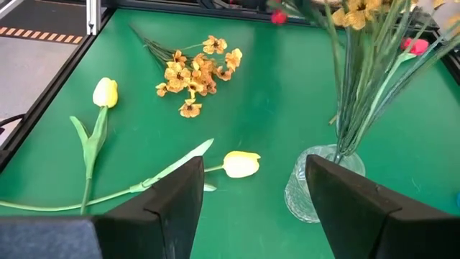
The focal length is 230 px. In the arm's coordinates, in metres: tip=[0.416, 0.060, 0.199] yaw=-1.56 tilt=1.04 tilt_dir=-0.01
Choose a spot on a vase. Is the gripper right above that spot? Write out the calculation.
Vase: at (297, 198)
Spot straight below the gripper: (230, 252)
Offset right in the picture ~ 0.081 m
Offset up in the picture ~ 0.057 m
Picture right, in the arm's axes = (cos(yaw), sin(yaw)) = (cos(-1.56), sin(-1.56)) = (0.011, -1.000)
Picture up, in the arm's axes = (-sin(yaw), cos(yaw)) = (1.000, 0.011)
Move = offset right * picture right + offset up * picture up = 0.081 * (0.011, -1.000) + 0.057 * (1.000, 0.011) = (0.058, -0.080) m
New position = tip + move = (0.416, 0.060) + (0.058, -0.080) = (0.474, -0.020) m
Length of the move = sqrt(0.058**2 + (-0.080)**2) = 0.099 m
Lined up (within 0.02 m)? 0.099 >= 0.02, so no
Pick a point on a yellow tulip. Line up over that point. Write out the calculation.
Yellow tulip: at (104, 94)
Spot straight below the gripper: (230, 252)
Offset right in the picture ~ -0.192 m
Offset up in the picture ~ 0.201 m
Picture right, in the arm's axes = (cos(yaw), sin(yaw)) = (cos(-1.56), sin(-1.56)) = (0.011, -1.000)
Picture up, in the arm's axes = (-sin(yaw), cos(yaw)) = (1.000, 0.011)
Move = offset right * picture right + offset up * picture up = -0.192 * (0.011, -1.000) + 0.201 * (1.000, 0.011) = (0.199, 0.194) m
New position = tip + move = (0.416, 0.060) + (0.199, 0.194) = (0.615, 0.254) m
Length of the move = sqrt(0.199**2 + 0.194**2) = 0.278 m
Lined up before moving (within 0.02 m)? 0.278 >= 0.02, so no
